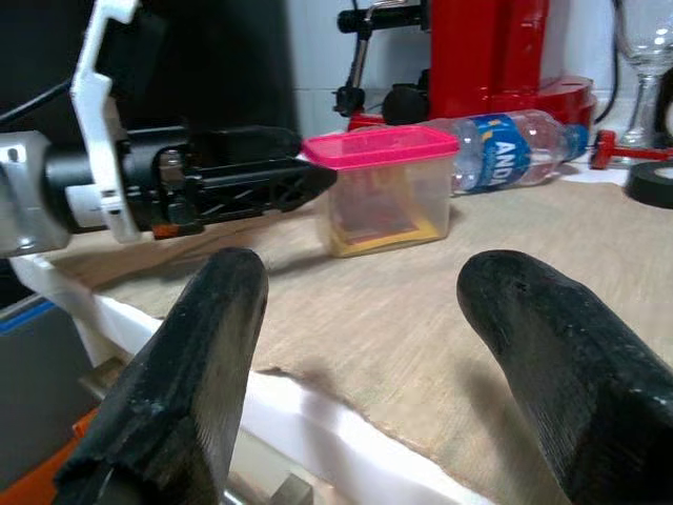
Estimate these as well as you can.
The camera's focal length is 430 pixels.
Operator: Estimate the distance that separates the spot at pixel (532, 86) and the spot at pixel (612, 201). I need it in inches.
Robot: 6.7 inches
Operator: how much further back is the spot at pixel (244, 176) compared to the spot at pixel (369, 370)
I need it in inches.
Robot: 1.2 inches
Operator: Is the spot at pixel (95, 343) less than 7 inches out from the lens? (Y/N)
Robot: N
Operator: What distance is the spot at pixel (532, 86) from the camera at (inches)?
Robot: 17.6 inches
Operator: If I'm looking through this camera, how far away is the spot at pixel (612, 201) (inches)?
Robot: 13.5 inches
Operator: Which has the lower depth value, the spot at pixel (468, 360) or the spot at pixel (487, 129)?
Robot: The spot at pixel (468, 360)
